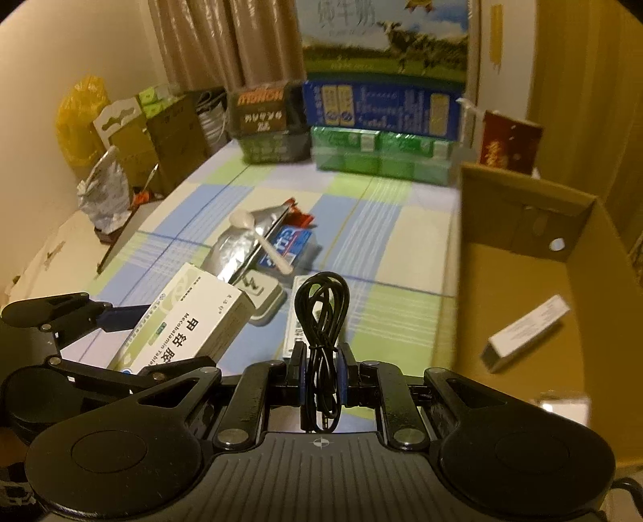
The surface at [483, 343] is at a depth of 0.307 m.
The surface at [74, 237] is at a depth of 1.125 m.
The surface at [342, 232] is at a depth of 0.461 m.
The surface at [422, 367] is at a depth of 0.305 m.
The surface at [211, 238] is at a depth of 0.493 m.
The surface at [250, 253] is at a depth of 0.397 m.
The distance from the camera to the surface at [560, 134] is 0.471 m.
